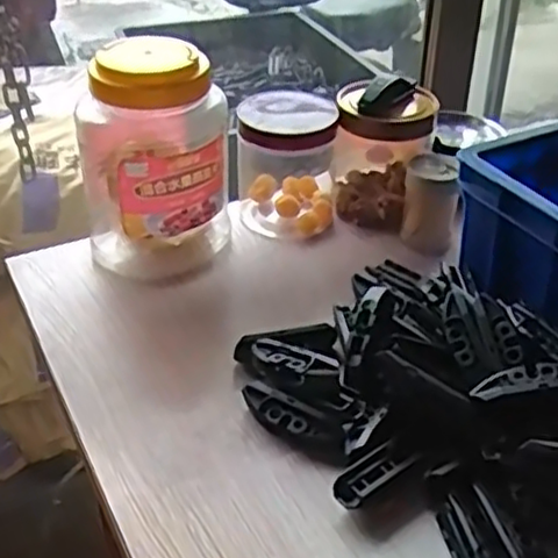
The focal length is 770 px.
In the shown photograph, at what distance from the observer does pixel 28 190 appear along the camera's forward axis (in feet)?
3.587

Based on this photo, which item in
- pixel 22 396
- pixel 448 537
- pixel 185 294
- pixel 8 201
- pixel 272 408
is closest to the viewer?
pixel 448 537

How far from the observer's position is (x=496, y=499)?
1.391ft

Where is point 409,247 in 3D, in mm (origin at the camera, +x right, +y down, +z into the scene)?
(112, -27, 654)

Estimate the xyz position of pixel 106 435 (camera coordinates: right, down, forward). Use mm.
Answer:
(-108, 98, 485)

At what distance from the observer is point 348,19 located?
1.957 m

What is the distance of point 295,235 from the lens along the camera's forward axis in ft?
2.179

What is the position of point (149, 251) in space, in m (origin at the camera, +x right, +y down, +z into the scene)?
(-0.103, -0.022, 0.614)

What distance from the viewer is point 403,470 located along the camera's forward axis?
0.440 m

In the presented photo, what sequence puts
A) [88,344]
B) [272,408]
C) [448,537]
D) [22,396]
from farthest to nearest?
[22,396] > [88,344] > [272,408] > [448,537]

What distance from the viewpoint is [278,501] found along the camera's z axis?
0.444 metres

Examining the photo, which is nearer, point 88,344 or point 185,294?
point 88,344

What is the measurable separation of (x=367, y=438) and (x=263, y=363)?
89 millimetres

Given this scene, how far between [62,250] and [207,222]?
4.95 inches

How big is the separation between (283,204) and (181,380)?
0.208m

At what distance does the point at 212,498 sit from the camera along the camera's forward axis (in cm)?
45.0

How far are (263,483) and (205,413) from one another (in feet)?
0.230

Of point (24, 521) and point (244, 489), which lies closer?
point (244, 489)

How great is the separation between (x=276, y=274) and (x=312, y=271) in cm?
3.1

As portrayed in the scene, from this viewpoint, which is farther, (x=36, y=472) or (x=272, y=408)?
(x=36, y=472)

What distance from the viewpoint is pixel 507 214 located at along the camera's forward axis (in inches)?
19.60

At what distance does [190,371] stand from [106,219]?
6.80 inches

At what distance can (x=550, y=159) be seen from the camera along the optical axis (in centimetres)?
56.8
